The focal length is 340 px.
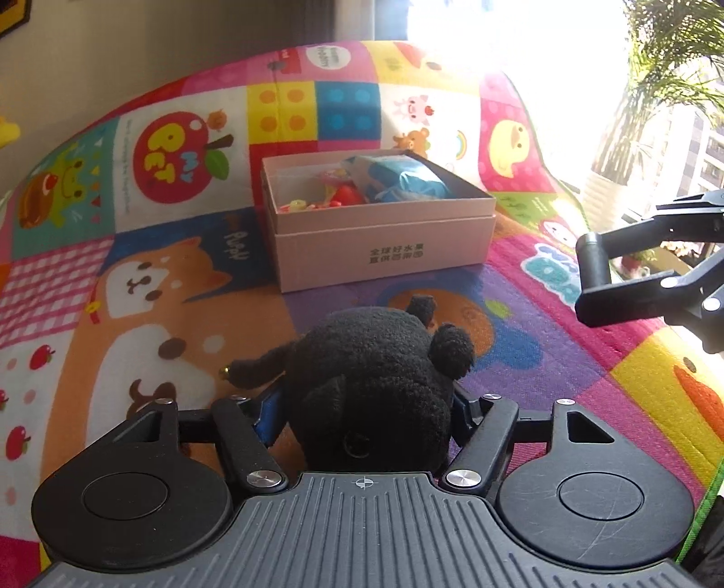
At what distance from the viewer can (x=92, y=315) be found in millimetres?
235

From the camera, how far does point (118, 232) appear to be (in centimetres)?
35.9

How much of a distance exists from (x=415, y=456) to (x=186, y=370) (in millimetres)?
168

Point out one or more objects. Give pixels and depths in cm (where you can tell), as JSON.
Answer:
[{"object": "black plush toy", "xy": [376, 376], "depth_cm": 10.2}, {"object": "pink open box", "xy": [385, 244], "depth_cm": 26.8}, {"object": "colourful play mat", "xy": [159, 294], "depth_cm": 26.3}, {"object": "potted plant", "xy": [634, 136]}]

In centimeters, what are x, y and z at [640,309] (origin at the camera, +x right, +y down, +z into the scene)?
(10.9, 0.4, 10.0)

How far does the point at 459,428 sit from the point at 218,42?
1.340m

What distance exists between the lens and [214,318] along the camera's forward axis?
0.798ft

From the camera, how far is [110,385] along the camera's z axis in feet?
0.590

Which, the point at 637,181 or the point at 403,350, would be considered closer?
the point at 403,350

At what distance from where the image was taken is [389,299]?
0.268 m

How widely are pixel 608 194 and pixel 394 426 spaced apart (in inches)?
70.18

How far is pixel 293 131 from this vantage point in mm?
426

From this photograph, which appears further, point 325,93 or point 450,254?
point 325,93

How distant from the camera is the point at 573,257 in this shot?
34.4 cm

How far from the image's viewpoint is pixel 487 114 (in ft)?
1.731

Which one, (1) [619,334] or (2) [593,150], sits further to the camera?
(2) [593,150]

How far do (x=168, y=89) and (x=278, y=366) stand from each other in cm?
48.4

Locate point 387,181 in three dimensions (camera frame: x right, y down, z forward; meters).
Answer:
(0.024, -0.114, 0.312)
